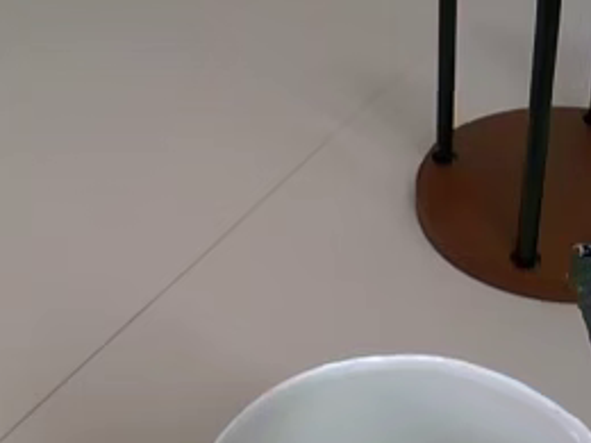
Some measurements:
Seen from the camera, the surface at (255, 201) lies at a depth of 36.0 centimeters.
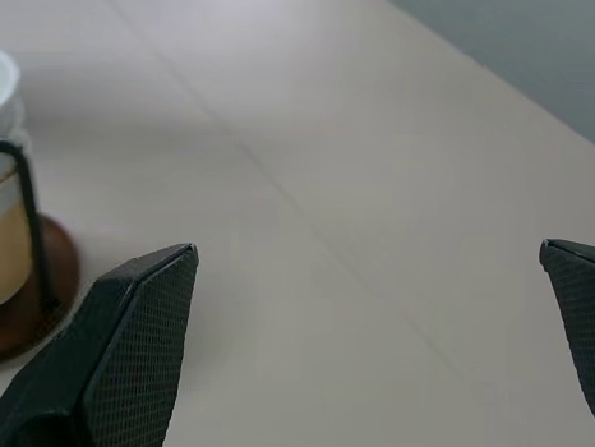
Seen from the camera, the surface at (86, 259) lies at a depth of 30.6 centimeters.
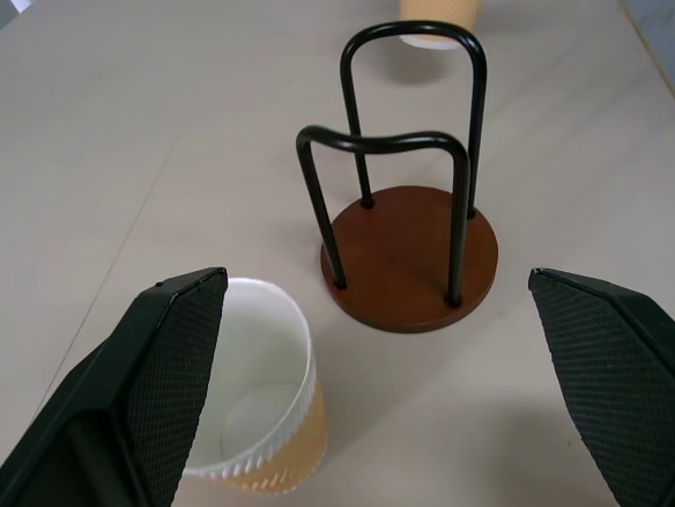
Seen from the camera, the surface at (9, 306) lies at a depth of 31.4 centimeters.
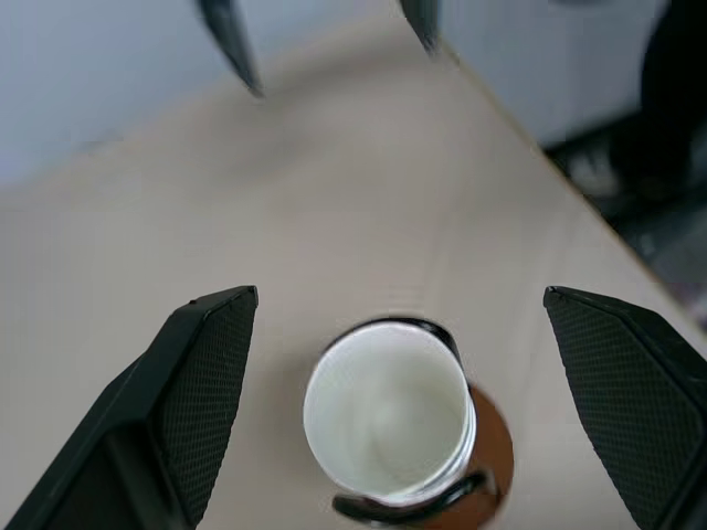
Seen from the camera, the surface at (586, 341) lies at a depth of 8.7 centimeters.
